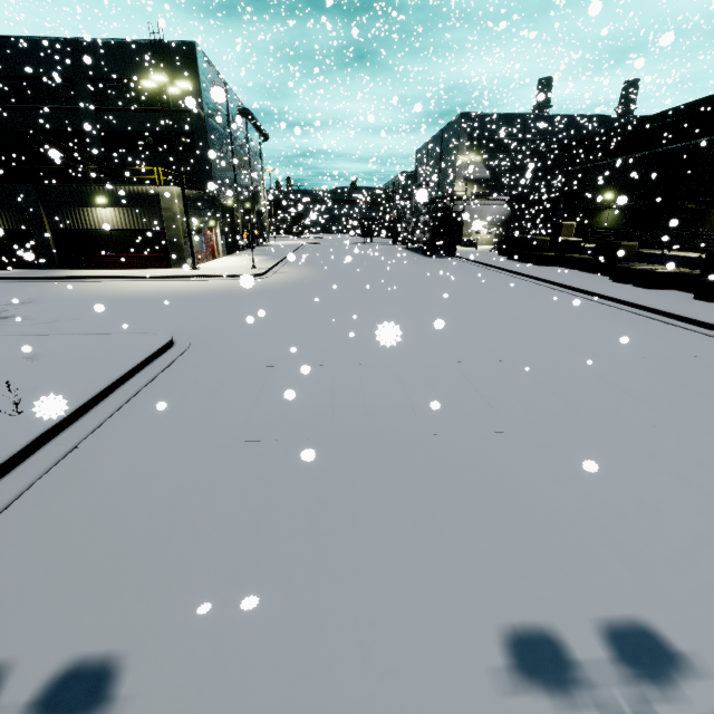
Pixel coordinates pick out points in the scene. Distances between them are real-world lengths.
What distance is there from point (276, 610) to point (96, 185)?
87.4 ft

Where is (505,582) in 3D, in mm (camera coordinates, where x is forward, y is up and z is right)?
(3234, -2047, 1349)

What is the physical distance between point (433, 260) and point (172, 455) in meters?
29.0

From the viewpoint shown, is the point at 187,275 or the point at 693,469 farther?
the point at 187,275

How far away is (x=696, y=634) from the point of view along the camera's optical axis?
2828 millimetres

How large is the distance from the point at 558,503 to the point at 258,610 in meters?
3.40

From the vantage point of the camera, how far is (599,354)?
8.89 metres

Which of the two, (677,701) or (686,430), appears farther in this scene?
(686,430)

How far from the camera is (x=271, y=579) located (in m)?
3.27

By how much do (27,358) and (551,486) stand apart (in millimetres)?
10391

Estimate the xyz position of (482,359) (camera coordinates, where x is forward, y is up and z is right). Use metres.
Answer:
(8.52, -0.07, 2.99)

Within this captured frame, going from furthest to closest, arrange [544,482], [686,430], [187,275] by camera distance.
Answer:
[187,275], [686,430], [544,482]

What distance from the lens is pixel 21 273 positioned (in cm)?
2089

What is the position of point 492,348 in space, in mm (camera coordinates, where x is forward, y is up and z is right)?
(9273, 217, 3521)

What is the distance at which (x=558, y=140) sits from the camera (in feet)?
144

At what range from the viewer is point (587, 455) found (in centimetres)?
502

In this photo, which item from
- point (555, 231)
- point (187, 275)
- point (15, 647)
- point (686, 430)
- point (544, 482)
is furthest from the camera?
point (555, 231)

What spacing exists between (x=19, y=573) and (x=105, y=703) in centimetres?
170

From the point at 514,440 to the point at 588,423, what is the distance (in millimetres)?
1490

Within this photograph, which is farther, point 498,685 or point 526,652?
point 526,652

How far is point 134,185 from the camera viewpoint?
21406 millimetres

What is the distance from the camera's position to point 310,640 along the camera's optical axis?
278 cm

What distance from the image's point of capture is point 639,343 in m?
9.70
